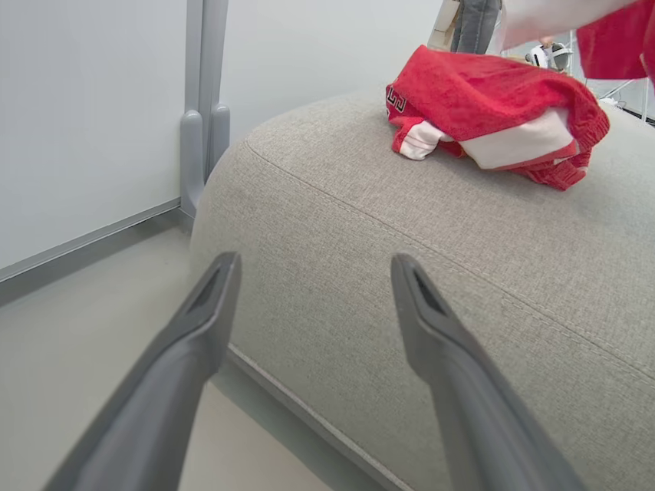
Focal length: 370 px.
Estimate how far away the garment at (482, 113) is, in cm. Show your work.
Actual size ≈ 18.3 cm
Opposite edges: (385, 93), (603, 138)
Size in the image = sqrt((603 - 385)^2 + (138 - 93)^2) = 223 px
Distance from the camera = focal length * actual size / size in the image = 370 * 18.3 / 223 = 30.4 cm
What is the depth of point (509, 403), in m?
0.063
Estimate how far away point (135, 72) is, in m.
0.492
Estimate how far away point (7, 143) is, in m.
0.406
